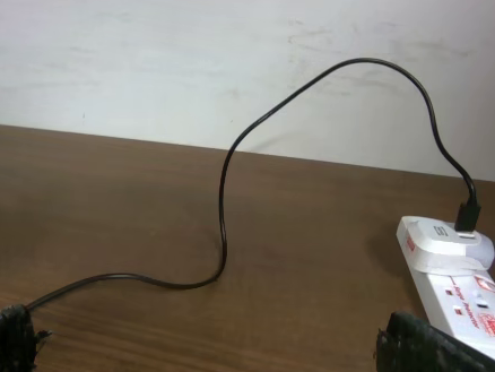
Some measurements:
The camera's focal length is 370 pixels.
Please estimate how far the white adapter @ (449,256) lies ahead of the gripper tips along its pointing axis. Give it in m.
Looks like 0.200 m.
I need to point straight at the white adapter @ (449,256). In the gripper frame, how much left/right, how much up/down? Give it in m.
You'd move 0.210 m right and 0.114 m down.
